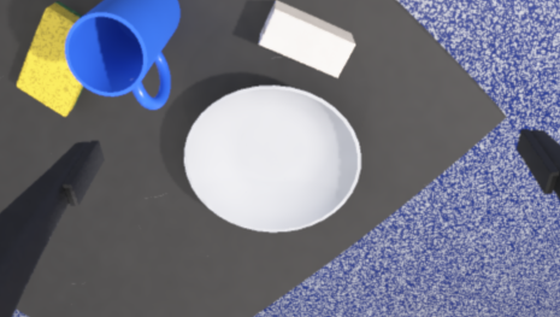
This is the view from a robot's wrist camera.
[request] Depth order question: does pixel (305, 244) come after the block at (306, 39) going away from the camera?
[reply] Yes
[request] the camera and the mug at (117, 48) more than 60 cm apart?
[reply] No
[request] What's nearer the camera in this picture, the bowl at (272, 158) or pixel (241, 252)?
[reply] The bowl at (272, 158)
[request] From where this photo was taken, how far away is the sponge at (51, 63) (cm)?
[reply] About 42.1 cm
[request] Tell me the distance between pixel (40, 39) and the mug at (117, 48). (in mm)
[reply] About 88 mm
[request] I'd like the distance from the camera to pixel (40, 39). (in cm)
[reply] About 40.7 cm
